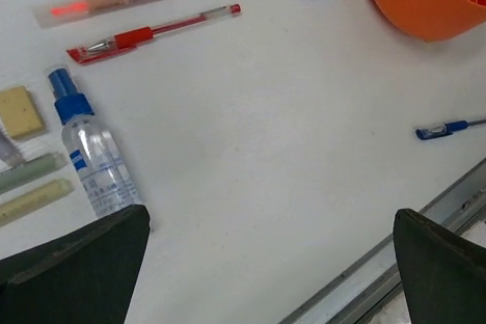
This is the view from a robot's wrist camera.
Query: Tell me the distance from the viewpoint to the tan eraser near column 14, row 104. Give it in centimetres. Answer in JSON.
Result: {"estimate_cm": 27.9}
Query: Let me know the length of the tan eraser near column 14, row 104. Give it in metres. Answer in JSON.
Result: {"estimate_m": 0.034}
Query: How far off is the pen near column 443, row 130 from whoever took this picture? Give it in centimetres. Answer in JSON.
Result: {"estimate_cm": 43.0}
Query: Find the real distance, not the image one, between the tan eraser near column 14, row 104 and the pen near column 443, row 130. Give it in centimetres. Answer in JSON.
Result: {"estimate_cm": 38.8}
